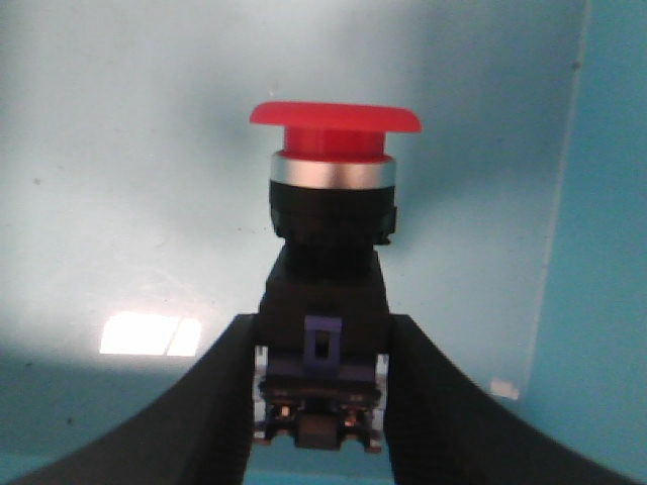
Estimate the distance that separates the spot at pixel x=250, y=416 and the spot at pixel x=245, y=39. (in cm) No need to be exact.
It's about 13 cm.

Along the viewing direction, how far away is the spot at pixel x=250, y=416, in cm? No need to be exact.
10 cm or so.

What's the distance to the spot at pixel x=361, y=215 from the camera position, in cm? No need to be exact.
Close to 10 cm.

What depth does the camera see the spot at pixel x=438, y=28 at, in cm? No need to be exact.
Around 18 cm.

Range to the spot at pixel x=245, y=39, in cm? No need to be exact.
18 cm.

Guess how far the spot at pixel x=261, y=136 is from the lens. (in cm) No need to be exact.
Approximately 18 cm.

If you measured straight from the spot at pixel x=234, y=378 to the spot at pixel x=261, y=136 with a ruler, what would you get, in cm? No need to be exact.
I'd say 11 cm.

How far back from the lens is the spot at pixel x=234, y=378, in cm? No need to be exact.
8 cm, roughly.

